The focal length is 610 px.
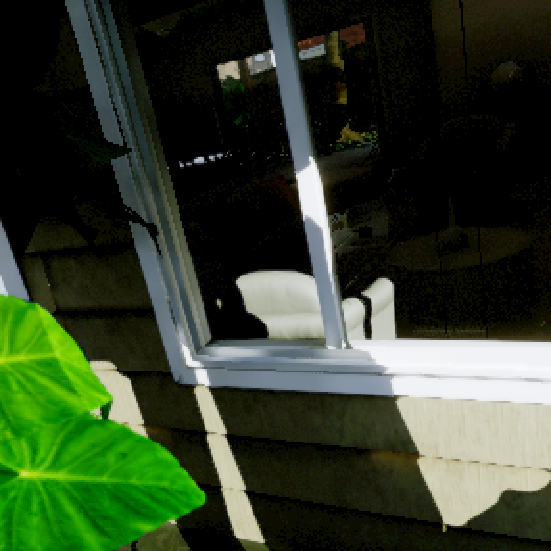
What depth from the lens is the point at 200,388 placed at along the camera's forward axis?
2.18 metres

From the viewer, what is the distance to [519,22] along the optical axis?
7667mm

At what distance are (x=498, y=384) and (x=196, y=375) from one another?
98cm

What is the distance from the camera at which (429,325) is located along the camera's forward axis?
4015mm

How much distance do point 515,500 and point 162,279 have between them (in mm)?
1277

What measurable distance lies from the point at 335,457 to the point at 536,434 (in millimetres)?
621

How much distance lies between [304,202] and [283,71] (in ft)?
1.13

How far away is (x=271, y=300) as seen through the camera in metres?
2.59

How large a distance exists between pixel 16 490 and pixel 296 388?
4.64 ft

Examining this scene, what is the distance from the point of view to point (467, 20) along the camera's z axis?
25.8 ft

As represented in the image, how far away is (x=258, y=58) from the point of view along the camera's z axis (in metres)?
66.1

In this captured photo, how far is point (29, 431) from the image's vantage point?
0.65m

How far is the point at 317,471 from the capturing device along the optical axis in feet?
6.80

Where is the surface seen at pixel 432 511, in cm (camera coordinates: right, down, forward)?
(48, 75, 192)

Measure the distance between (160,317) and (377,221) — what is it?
5.03 meters

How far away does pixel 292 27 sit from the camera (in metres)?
1.68

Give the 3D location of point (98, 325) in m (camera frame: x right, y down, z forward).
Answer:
(-0.69, 0.20, 2.30)

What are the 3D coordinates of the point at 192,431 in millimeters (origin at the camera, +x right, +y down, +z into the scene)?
(-325, 607, 2282)
